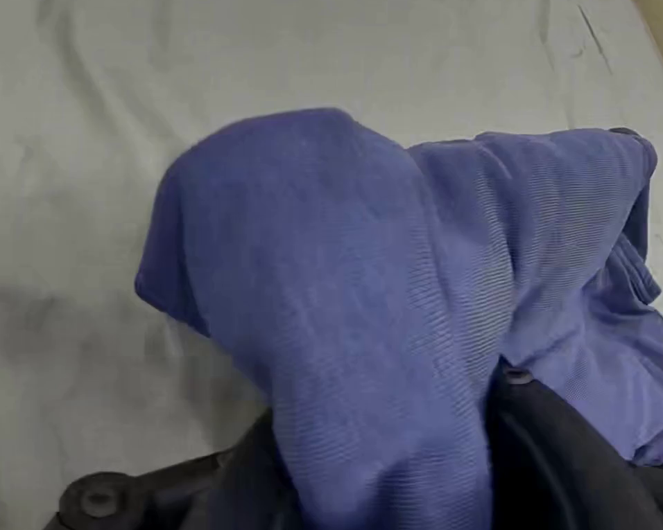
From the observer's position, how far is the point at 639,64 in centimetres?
44.0

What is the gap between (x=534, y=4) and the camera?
0.228 m

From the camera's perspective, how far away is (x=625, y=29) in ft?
1.435

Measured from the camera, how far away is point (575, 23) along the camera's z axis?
0.909 feet

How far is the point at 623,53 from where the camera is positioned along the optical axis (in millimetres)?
377

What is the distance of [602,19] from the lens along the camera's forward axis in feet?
1.144

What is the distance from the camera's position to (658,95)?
48.5 centimetres
